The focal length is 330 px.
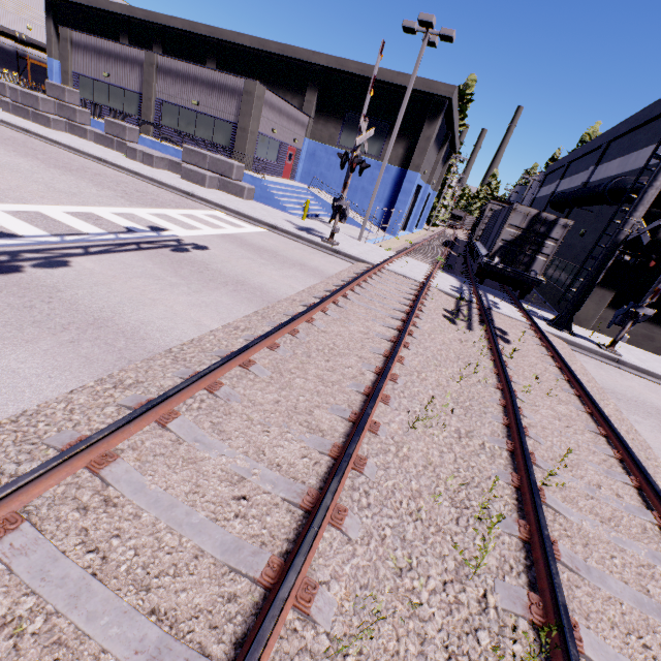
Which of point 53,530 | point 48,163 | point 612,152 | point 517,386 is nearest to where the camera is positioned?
point 53,530

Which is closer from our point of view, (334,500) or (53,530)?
(53,530)

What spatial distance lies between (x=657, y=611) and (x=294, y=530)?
389 centimetres

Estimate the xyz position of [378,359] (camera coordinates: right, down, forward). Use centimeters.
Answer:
(96, 59, 661)

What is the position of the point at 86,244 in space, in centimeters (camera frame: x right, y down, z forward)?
(-576, -203, 780)

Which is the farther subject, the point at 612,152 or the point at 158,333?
the point at 612,152

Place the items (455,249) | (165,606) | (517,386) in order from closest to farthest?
(165,606) → (517,386) → (455,249)

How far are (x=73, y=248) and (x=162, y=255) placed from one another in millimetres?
1835

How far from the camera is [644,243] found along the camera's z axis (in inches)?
460

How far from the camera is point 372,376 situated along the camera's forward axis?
19.4ft

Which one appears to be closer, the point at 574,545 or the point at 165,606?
the point at 165,606

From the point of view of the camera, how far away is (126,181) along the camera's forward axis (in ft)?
51.8

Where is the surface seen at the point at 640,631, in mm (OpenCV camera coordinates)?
(2986, 2896, 3180)

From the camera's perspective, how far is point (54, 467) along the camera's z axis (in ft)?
8.68

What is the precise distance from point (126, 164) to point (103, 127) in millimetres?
8131

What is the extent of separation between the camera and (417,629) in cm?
268

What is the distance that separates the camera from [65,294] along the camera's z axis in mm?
5648

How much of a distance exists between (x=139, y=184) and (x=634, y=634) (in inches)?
803

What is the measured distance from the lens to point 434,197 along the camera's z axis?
43.6 m

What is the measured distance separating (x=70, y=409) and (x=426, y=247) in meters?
26.4

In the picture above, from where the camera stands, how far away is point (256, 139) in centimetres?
2211

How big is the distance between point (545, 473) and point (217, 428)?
4.82 meters

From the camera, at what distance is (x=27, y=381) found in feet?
12.5
